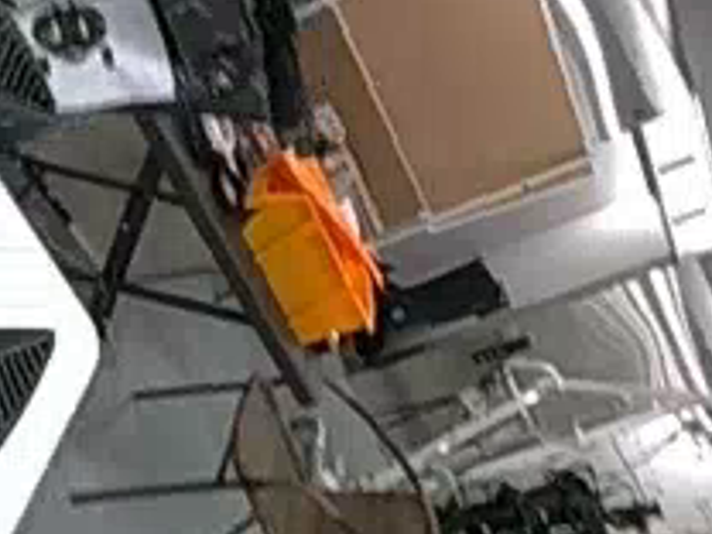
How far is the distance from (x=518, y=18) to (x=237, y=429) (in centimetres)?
241.1

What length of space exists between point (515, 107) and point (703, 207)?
1809 millimetres

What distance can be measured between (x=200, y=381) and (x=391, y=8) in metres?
1.860

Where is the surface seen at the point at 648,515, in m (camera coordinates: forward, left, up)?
(2.885, -1.065, -0.908)

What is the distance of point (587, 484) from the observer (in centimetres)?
292.8

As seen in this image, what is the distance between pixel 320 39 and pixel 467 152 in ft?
2.993

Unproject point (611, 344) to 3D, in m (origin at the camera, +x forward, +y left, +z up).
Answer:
(5.314, -1.735, -0.520)

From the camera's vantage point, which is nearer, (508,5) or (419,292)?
(508,5)

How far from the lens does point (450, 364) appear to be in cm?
529.7

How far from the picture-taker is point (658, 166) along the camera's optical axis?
15.049ft

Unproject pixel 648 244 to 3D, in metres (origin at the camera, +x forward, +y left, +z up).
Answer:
(5.195, -1.959, 0.160)

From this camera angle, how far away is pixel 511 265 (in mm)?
5507

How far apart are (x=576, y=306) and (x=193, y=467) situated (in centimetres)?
342.6

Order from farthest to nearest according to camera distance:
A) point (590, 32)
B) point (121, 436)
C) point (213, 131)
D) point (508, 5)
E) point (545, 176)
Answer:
point (590, 32), point (545, 176), point (508, 5), point (121, 436), point (213, 131)

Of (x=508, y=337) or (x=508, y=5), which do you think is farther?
(x=508, y=337)

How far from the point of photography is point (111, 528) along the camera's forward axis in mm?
1992

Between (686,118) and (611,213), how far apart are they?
1147mm

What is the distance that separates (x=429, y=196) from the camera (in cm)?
379.9

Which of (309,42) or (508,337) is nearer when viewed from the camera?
(309,42)

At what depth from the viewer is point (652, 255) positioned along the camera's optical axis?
5134 mm

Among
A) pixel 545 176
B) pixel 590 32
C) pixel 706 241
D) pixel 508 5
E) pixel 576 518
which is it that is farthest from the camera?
pixel 706 241

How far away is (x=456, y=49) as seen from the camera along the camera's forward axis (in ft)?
11.310

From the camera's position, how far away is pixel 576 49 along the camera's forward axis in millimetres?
4235
